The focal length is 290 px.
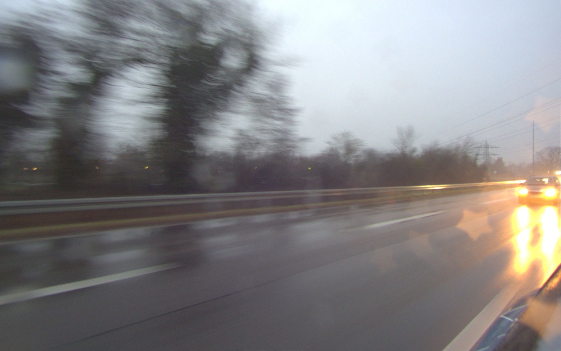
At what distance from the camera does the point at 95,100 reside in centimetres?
2067

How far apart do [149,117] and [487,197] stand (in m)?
22.2

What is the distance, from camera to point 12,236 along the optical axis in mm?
6862

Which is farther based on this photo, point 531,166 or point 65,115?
point 65,115

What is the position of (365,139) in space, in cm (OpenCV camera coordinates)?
(1352, -484, 4432)

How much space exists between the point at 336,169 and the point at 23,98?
31499mm

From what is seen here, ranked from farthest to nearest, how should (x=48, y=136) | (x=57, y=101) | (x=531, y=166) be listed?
(x=57, y=101)
(x=48, y=136)
(x=531, y=166)

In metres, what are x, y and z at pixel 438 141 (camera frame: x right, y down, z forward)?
(23.40, -4.23, 42.01)

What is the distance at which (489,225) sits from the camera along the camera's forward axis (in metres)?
8.45

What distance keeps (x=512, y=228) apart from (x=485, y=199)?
1094 cm

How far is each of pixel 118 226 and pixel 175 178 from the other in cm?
1377

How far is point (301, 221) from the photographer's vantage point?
13.6m

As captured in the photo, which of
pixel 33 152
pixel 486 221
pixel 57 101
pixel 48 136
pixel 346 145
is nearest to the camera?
pixel 486 221

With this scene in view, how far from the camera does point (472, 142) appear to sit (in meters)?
51.1

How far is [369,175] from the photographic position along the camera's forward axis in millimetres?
38854

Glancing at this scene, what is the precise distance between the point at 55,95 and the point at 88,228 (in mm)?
19660

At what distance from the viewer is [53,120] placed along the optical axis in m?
17.5

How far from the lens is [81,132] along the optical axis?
17.9m

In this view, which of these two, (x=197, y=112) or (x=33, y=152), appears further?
(x=33, y=152)

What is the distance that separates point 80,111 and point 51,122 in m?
3.16

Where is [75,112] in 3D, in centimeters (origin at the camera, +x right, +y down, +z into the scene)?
(-1265, -362, 1826)

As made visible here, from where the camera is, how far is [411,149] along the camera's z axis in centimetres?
4314

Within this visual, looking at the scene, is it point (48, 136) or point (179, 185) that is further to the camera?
point (179, 185)
